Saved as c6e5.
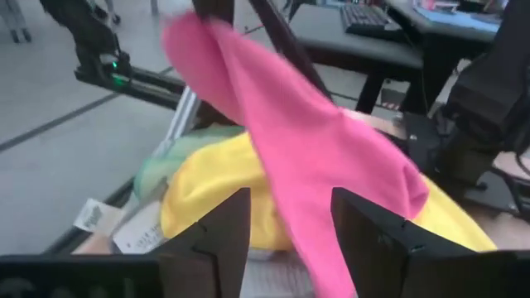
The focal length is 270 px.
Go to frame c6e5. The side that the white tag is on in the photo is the left.
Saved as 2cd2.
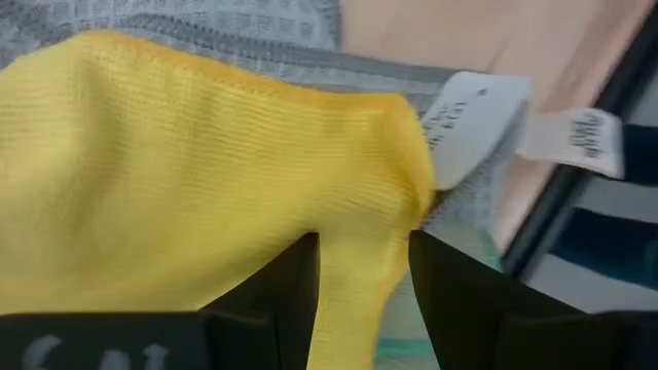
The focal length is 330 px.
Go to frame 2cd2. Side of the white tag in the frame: right.
